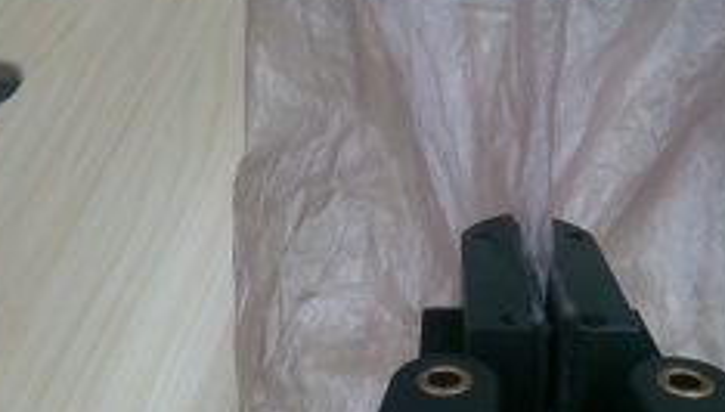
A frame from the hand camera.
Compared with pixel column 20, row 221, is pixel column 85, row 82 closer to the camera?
nope
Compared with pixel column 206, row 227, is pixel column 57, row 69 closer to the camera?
nope
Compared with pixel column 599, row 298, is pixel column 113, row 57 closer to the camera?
nope
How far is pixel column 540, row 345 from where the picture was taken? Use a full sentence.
The camera is separated from pixel column 540, row 345 by 8.0 cm.
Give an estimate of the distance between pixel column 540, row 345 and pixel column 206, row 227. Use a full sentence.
A straight line from pixel column 540, row 345 to pixel column 206, row 227 would be 35.9 cm long.
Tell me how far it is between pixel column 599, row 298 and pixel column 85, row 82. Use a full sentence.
Going straight from pixel column 599, row 298 to pixel column 85, row 82 covers 49.0 cm.
